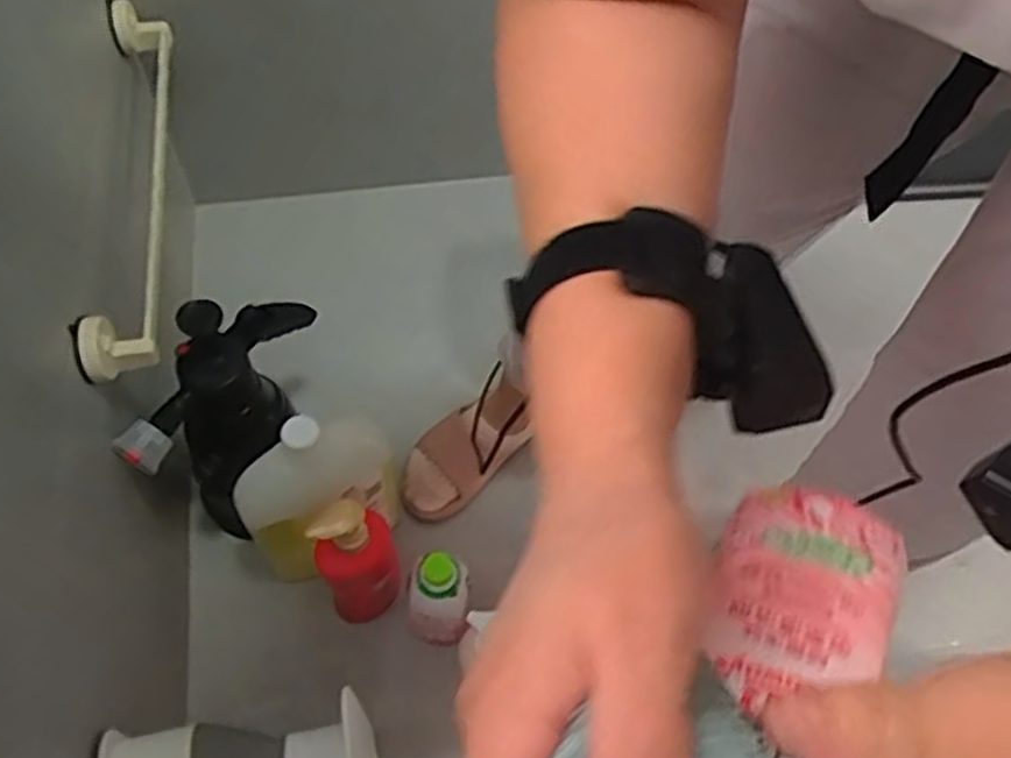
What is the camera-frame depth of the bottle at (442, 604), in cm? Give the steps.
Opposite edges: (440, 550), (435, 644)
Physical size across the line of sight ≈ 10.2 cm
Apparent size = √((440 − 435)² + (644 − 550)²) = 94 px
Focal length ≈ 830 px
Depth = focal length × physical size ÷ apparent size = 830 × 10.2 ÷ 94 = 90.1 cm
